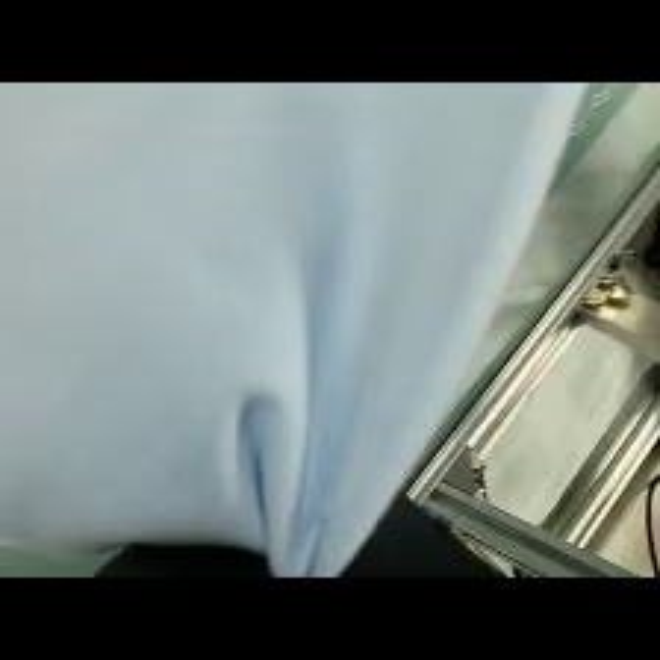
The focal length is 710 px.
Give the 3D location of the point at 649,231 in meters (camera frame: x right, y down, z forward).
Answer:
(0.253, -0.081, 0.523)

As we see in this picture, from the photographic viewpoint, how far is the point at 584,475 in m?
0.521

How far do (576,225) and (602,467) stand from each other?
182 millimetres

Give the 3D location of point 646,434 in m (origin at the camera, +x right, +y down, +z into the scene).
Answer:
(0.264, 0.073, 0.551)

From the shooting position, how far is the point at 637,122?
530 mm

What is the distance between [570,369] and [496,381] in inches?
2.94

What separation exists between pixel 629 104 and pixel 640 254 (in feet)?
0.369

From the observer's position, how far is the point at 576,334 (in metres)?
0.502

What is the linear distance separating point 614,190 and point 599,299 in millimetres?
83

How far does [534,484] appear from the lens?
0.493 m

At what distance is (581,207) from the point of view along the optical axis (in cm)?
50.3

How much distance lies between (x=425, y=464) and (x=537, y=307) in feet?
0.444

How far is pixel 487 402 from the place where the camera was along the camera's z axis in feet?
1.514

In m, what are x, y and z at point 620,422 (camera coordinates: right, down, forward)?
(0.237, 0.062, 0.537)

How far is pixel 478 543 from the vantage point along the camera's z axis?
0.392 meters

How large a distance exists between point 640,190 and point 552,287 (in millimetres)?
111

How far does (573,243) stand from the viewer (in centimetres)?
49.7

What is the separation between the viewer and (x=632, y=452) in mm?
544
